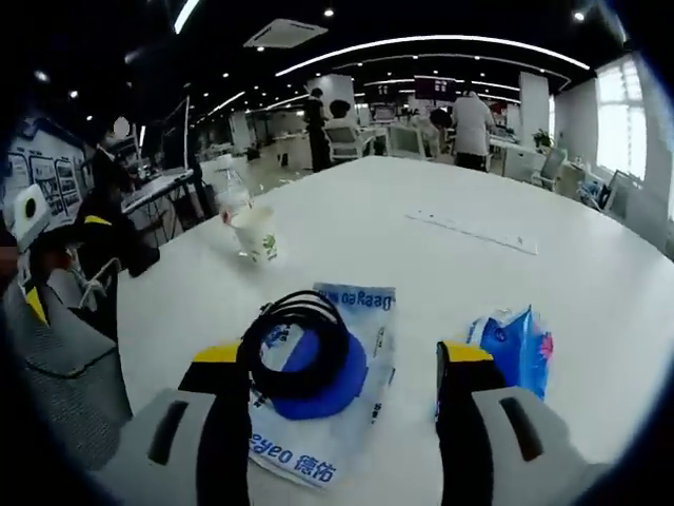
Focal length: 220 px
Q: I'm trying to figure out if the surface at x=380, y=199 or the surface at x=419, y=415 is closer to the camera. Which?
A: the surface at x=419, y=415
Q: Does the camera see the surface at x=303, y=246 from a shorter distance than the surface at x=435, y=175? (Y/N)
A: Y
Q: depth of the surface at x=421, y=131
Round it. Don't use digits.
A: one hundred ninety-two centimetres
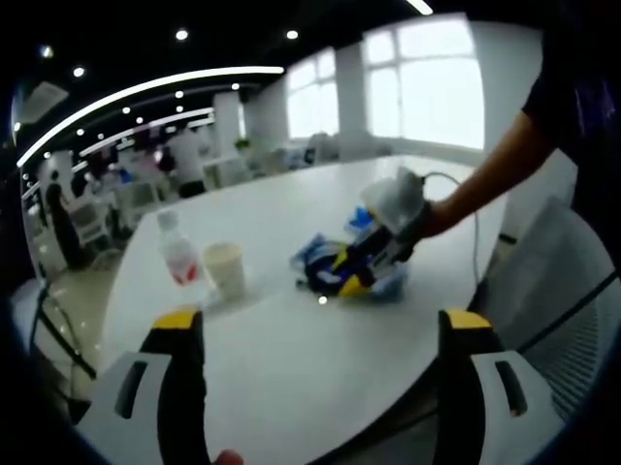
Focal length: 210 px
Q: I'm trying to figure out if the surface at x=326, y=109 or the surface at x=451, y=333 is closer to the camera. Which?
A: the surface at x=451, y=333
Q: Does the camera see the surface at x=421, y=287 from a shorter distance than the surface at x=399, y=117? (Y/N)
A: Y
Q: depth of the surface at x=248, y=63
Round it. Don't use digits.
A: three hundred forty-six centimetres
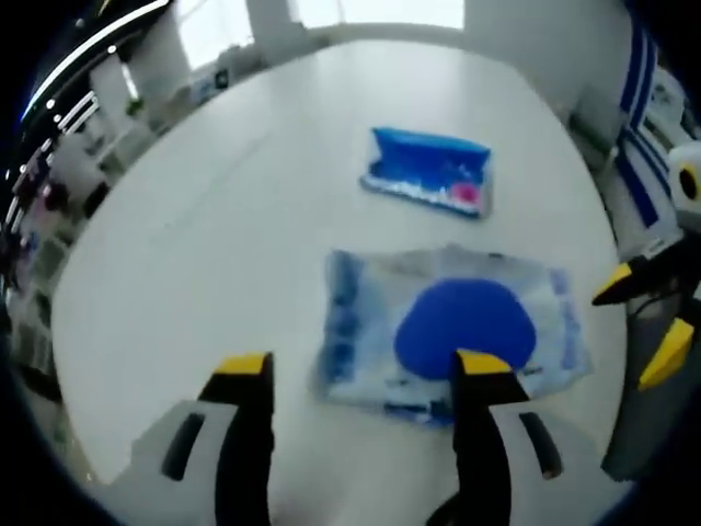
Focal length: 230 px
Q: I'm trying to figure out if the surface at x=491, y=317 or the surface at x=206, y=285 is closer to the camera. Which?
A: the surface at x=491, y=317
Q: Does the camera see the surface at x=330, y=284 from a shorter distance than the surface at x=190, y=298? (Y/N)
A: Y
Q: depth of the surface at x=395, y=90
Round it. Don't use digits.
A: forty-two centimetres
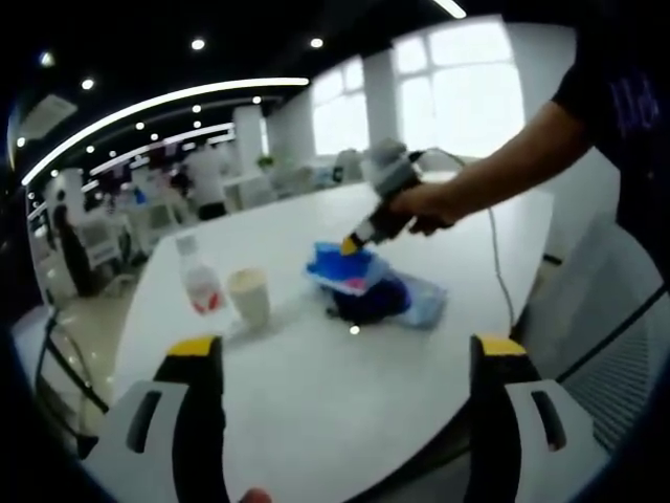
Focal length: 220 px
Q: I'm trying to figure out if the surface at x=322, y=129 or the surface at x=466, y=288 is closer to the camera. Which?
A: the surface at x=466, y=288
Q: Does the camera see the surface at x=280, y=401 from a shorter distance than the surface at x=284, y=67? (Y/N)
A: Y
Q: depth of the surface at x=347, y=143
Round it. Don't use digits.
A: three hundred seventy-three centimetres
